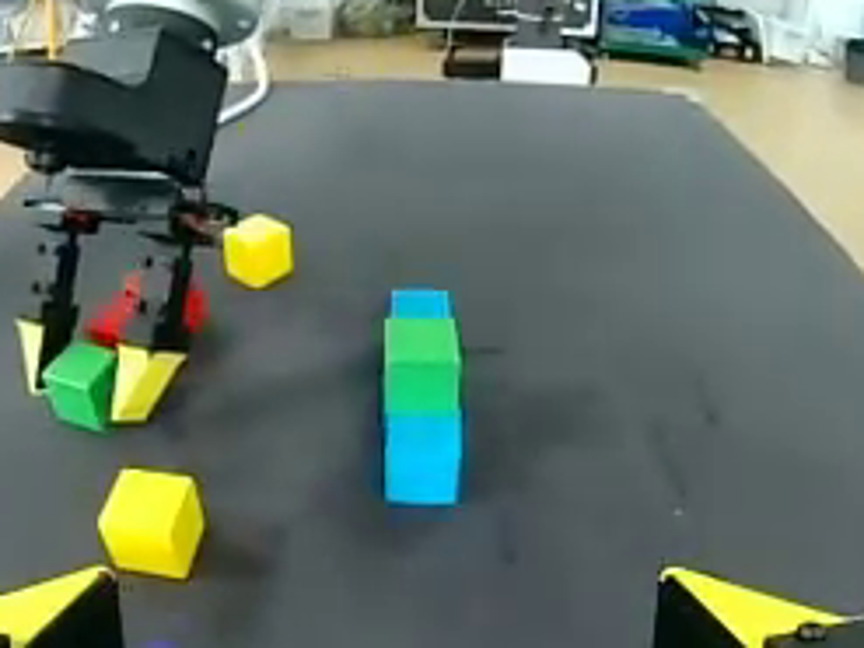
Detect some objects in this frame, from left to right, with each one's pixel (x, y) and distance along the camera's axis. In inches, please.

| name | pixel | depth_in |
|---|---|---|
| green cube | [78, 383] | 12.6 |
| yellow cube | [152, 523] | 10.0 |
| yellow cube | [257, 250] | 17.0 |
| green cube | [421, 355] | 11.6 |
| blue cube | [421, 453] | 11.6 |

